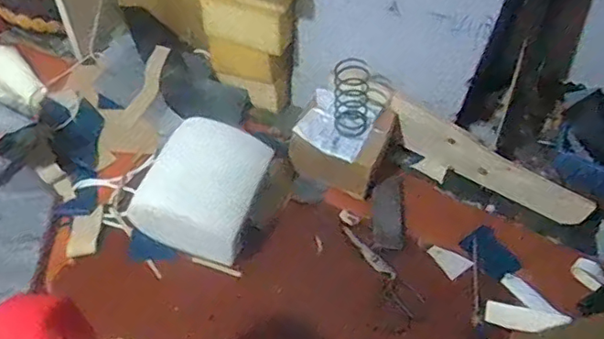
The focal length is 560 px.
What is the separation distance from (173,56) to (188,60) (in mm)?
32

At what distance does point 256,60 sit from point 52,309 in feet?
2.198

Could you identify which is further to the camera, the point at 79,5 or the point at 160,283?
the point at 79,5

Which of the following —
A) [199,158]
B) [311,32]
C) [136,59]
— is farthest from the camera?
[136,59]

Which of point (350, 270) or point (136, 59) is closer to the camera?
point (350, 270)

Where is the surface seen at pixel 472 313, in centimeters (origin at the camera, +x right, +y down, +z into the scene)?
(27.2, 23.0, 88.9)

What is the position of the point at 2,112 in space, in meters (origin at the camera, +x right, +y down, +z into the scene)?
(-0.517, -0.099, 0.986)

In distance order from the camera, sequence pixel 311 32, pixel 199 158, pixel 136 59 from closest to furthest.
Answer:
pixel 199 158, pixel 311 32, pixel 136 59

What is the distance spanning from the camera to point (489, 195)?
102.8 cm

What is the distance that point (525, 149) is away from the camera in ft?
3.542

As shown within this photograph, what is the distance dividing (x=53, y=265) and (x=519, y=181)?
80.2 cm

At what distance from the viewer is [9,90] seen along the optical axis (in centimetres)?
112.6

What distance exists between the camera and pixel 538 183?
3.233 ft

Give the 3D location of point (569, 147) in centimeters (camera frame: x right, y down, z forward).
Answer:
(50.5, -4.2, 105.3)

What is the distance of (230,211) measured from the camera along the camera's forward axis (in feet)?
2.880

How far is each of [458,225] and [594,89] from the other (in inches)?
14.60

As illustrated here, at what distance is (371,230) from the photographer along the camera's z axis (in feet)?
3.197

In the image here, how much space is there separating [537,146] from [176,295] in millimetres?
716

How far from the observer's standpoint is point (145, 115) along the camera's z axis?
1107 mm

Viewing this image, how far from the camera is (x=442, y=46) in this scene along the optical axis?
0.926 m

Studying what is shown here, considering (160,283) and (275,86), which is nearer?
(160,283)

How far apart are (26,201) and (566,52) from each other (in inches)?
39.66

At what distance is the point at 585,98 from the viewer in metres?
1.068
